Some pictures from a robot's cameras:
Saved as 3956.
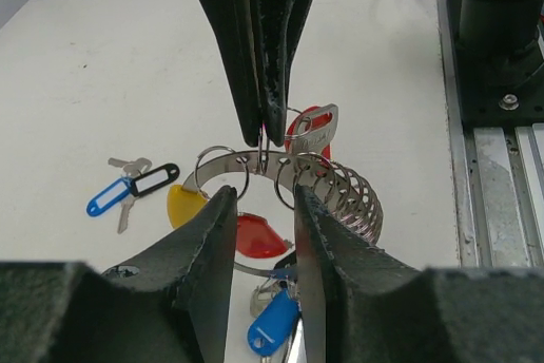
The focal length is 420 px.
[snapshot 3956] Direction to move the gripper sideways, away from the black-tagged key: right.
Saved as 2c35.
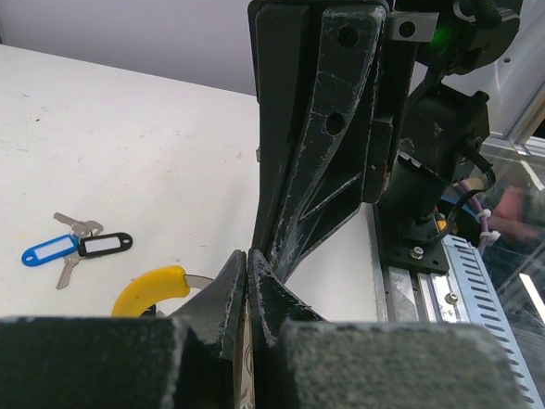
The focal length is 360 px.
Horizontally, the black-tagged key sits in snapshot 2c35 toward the left.
